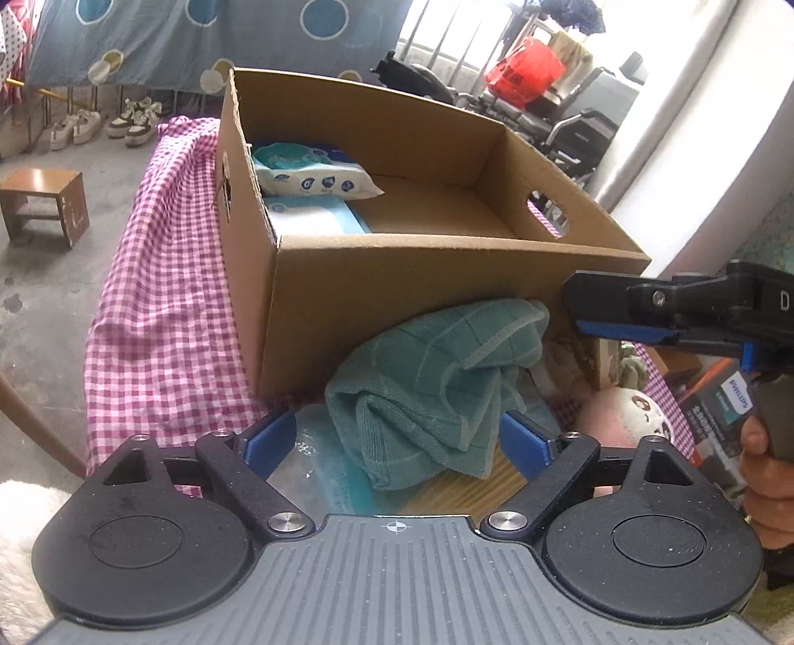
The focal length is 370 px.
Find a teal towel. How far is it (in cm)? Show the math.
Pixel: (417, 402)
Edges: (431, 313), (451, 468)
Span in pixels = √((451 − 431)² + (468 − 313)²) = 156 px
Actual span ≈ 8.1 cm
Distance = focal length × actual span ÷ span in pixels = 370 × 8.1 ÷ 156 = 19.2 cm
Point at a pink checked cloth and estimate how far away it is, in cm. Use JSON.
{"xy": [164, 363], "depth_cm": 18.8}
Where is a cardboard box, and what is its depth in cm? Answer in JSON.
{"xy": [323, 292], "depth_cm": 14.9}
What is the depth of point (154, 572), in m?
0.037
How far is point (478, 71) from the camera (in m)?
1.523
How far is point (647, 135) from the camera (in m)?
0.799
